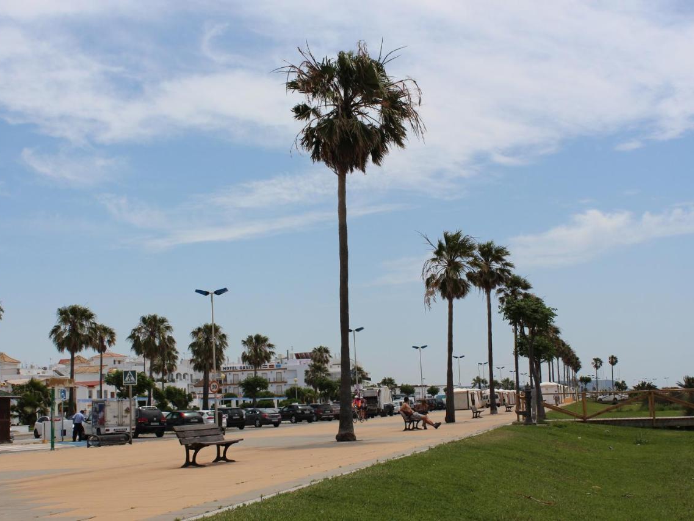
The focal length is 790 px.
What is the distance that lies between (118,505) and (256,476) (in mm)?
3630

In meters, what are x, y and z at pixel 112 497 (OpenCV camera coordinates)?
(-3.74, 3.76, 12.52)

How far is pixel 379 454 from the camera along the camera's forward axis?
18473mm

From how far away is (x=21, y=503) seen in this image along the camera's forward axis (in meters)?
12.5

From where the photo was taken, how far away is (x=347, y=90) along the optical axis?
2691 cm

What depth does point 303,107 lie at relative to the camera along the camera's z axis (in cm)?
2760

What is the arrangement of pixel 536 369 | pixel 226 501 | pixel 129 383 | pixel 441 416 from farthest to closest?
pixel 441 416, pixel 536 369, pixel 129 383, pixel 226 501

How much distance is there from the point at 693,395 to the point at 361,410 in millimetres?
24346

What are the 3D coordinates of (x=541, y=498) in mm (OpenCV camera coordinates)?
(3248, 3971, 13212)

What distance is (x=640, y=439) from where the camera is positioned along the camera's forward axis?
97.8ft

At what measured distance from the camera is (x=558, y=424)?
3214cm

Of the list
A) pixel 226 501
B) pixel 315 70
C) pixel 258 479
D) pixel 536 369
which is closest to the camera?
pixel 226 501

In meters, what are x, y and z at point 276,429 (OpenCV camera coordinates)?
(-4.48, 10.76, 50.35)

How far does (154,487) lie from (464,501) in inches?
217

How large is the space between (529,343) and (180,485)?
2607 cm

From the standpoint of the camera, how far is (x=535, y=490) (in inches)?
554

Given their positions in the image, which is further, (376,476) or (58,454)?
(58,454)

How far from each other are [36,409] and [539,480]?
205ft

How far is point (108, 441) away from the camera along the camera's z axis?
35.5 m

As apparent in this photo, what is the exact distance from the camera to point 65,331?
74.4m

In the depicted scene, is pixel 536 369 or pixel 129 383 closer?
pixel 129 383

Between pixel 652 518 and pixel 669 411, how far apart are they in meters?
27.1

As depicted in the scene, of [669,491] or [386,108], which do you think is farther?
[386,108]
